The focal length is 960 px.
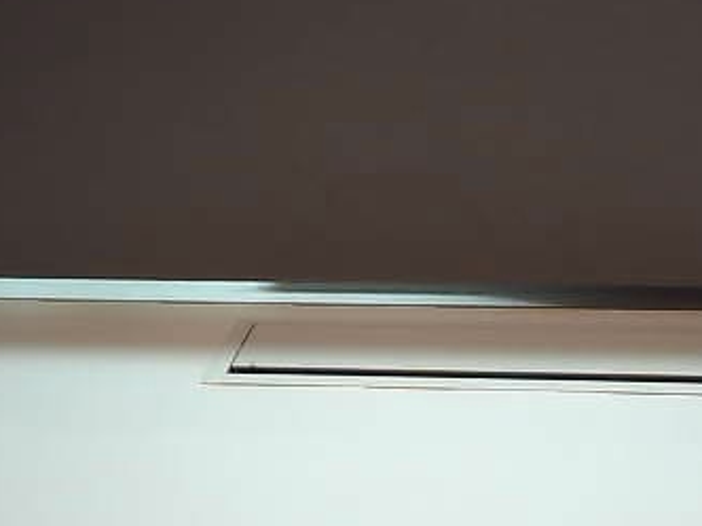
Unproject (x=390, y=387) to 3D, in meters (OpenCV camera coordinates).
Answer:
(0.025, 0.080, 0.613)

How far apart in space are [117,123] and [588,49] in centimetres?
33.7

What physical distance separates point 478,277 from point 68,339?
0.310m

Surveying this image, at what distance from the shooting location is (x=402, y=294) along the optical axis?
78.0 cm

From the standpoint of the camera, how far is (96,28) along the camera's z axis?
0.690 metres

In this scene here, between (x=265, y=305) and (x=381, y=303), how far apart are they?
3.70 inches

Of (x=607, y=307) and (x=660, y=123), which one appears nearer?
(x=660, y=123)

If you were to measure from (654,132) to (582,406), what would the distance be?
0.702 ft

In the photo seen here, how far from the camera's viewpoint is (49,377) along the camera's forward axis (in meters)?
0.644

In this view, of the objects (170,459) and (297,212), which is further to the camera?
(297,212)

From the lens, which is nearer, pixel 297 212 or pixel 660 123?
pixel 660 123

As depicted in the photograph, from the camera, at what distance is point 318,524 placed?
18.14 inches

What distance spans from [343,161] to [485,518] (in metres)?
0.324

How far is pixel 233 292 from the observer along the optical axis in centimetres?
80.4

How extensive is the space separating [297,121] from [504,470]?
1.020ft

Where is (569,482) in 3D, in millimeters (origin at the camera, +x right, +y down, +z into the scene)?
(115, 115, 494)

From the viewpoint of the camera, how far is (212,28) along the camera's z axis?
68.0cm

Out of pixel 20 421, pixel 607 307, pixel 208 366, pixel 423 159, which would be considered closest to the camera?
pixel 20 421

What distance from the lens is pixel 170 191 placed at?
0.732 meters

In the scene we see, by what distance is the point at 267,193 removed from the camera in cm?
72.4

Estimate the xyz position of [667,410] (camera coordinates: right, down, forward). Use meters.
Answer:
(0.191, 0.089, 0.571)

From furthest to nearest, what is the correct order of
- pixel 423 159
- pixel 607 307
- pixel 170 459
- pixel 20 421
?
pixel 607 307 → pixel 423 159 → pixel 20 421 → pixel 170 459

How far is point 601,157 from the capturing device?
684mm
